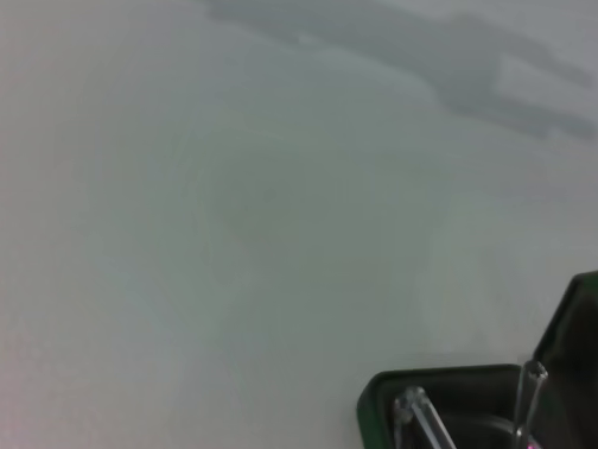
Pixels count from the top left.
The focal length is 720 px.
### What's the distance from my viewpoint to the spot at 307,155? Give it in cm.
roughly 32.1 centimeters

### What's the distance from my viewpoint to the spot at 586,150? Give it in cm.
roughly 37.3 centimeters

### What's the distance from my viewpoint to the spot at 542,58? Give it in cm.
roughly 42.2 centimeters

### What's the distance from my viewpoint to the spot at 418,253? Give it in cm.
roughly 29.8 centimeters

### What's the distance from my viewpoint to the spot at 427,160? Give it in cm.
roughly 33.8 centimeters

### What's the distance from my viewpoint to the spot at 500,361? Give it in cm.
roughly 27.2 centimeters

